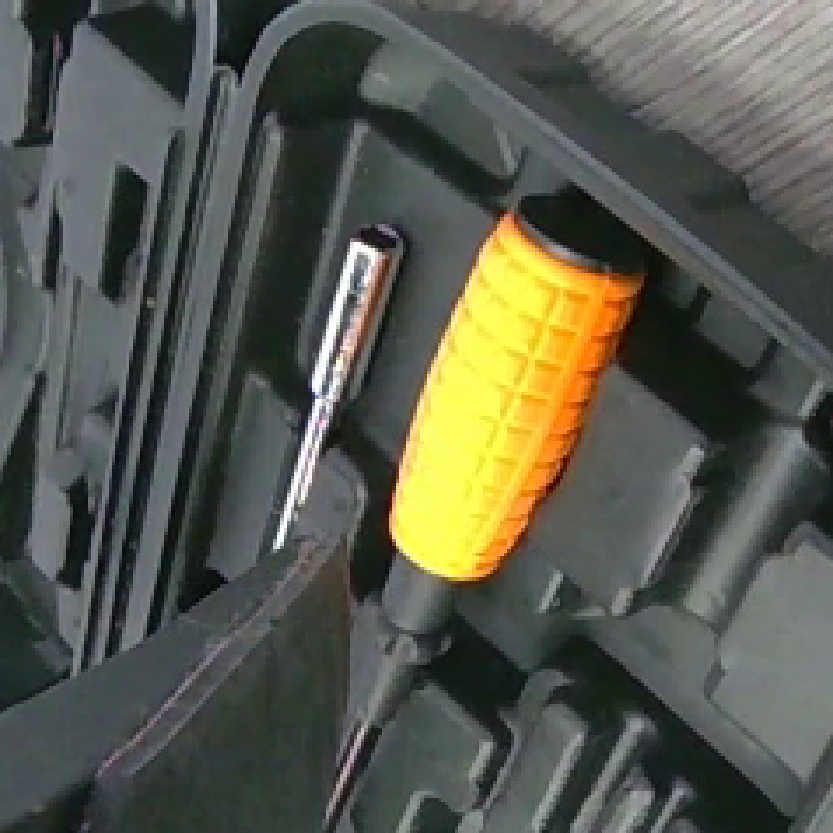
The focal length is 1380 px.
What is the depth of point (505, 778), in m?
0.254
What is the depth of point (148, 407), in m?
0.273
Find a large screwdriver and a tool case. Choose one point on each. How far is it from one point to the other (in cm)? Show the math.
Large screwdriver: at (544, 313), depth: about 20.7 cm
Tool case: at (92, 138), depth: about 26.7 cm
Difference in the image plane: about 9.9 cm
Depth difference = 26.7 - 20.7 = 6.0 cm
Distance = sqrt(difference in the image plane^2 + depth difference^2) = sqrt(9.9^2 + 6.0^2) = 11.6 cm
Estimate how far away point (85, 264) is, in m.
0.284
